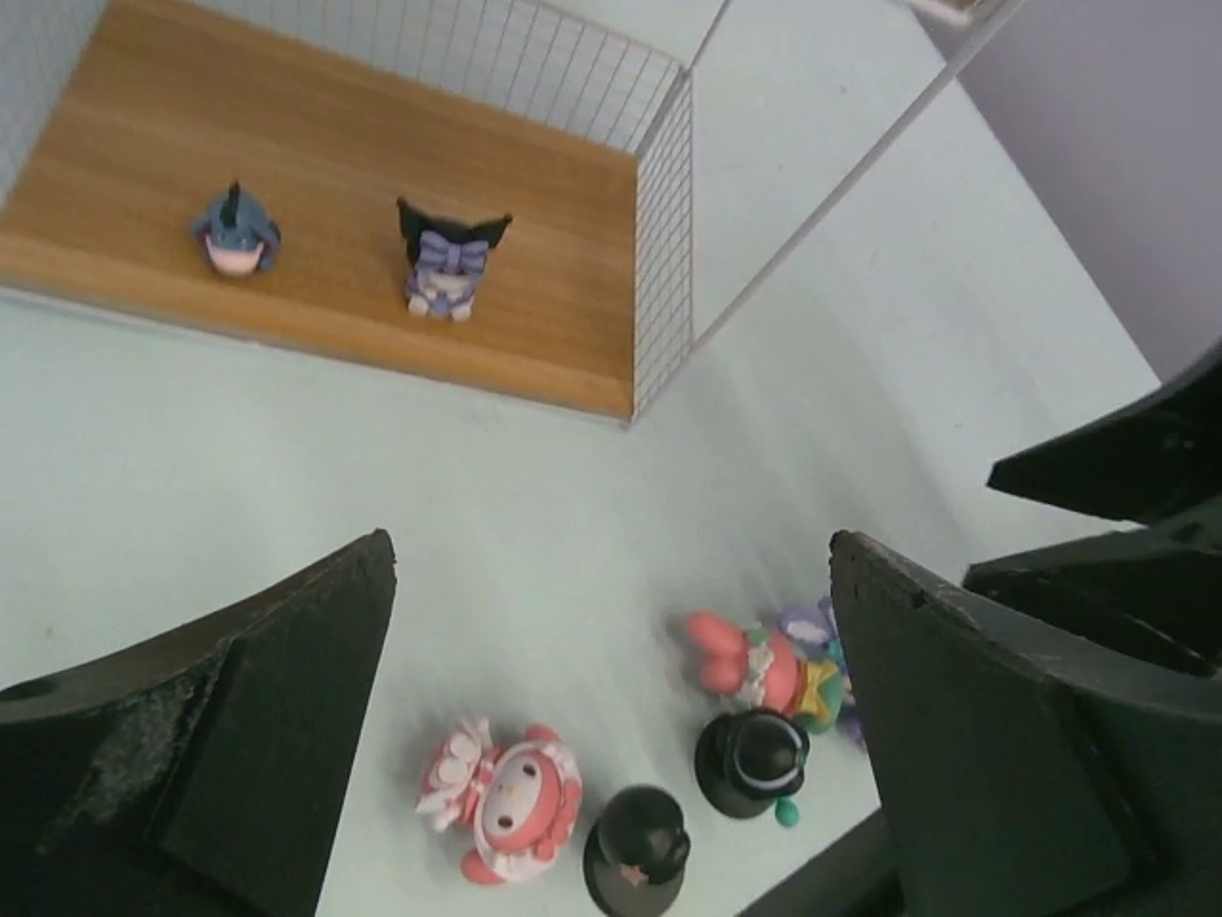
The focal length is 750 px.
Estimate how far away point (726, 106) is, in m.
0.555
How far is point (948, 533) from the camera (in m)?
0.466
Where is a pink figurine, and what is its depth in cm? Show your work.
Position in the image: (516, 793)
Opposite edges: (420, 796), (577, 812)
Apparent size = √((577 − 420)² + (812 − 796)²) = 158 px
Actual size ≈ 5.9 cm
Depth = focal length × actual size / apparent size = 750 × 5.9 / 158 = 28.0 cm
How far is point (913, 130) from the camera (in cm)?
64.6
